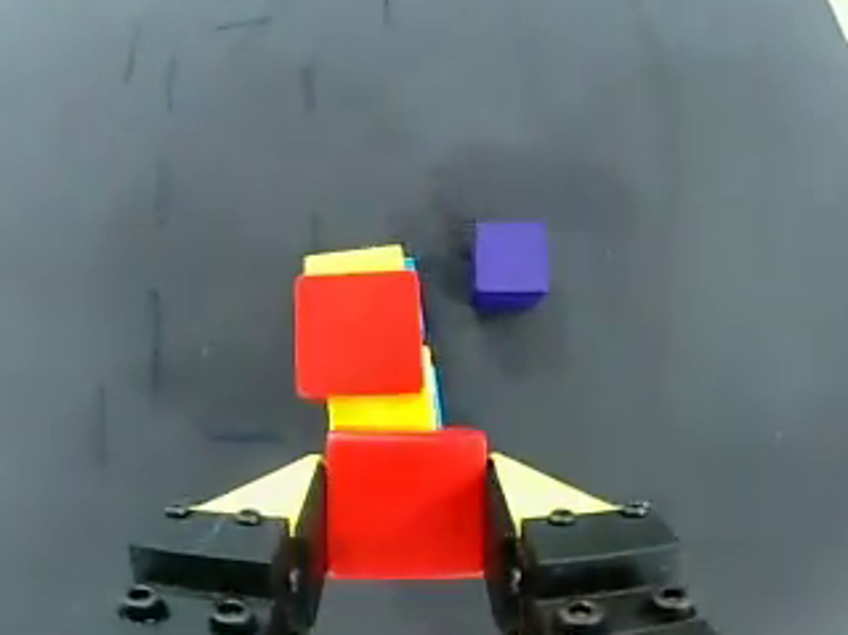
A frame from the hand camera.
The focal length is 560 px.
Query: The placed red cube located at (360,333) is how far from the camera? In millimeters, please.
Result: 131
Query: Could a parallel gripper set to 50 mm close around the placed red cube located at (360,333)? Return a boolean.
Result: True
